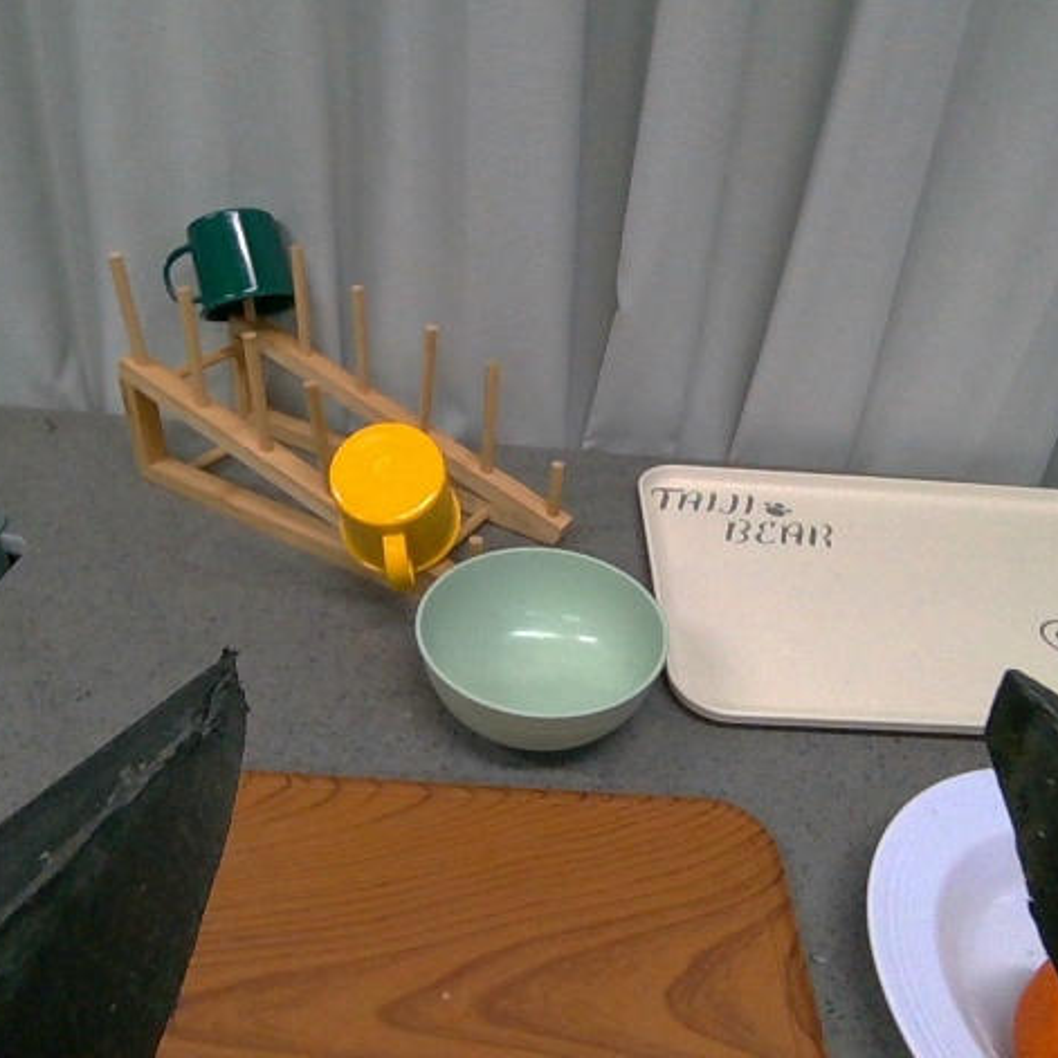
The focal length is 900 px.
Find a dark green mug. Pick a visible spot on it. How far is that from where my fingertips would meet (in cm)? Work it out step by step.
Where the fingertips would meet: at (615, 695), depth ~ 10.2 cm
Dark green mug: at (234, 261), depth ~ 65.6 cm
Forward = object depth - fingertip depth = 65.6 - 10.2 = 55.4 cm
Right of the fingertips ~ -22.3 cm
Down from the fingertips ~ -21.8 cm
Straight-line distance = sqrt(forward**2 + right**2 + down**2) = sqrt(55.4**2 + (-22.3)**2 + (-21.8)**2) = 63.6 cm
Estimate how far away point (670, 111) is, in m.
0.598
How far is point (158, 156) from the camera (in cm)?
65.1
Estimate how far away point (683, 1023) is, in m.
0.354
